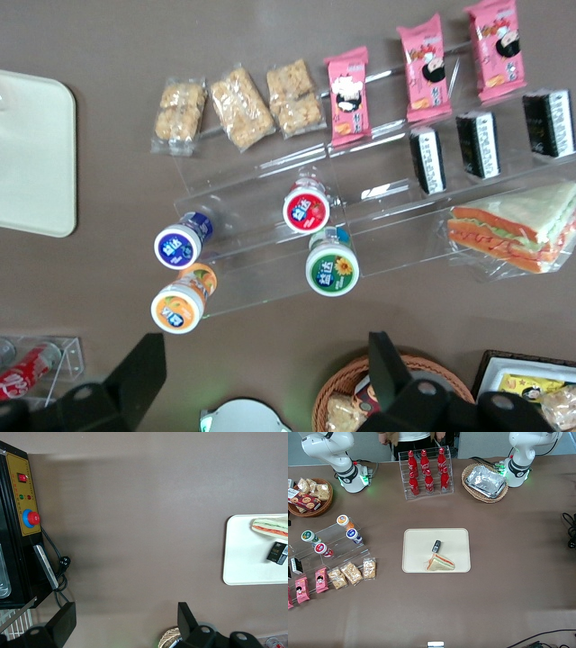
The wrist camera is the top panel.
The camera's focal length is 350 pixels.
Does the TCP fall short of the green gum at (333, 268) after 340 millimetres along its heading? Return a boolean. False
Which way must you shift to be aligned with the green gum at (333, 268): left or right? right
